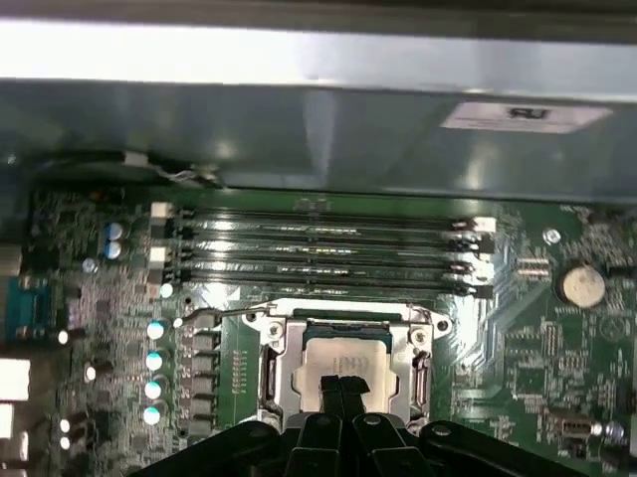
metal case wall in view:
Y.
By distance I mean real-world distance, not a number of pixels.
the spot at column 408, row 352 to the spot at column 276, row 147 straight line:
11.6 cm.
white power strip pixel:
Not found.
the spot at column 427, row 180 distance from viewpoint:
16.4 cm.
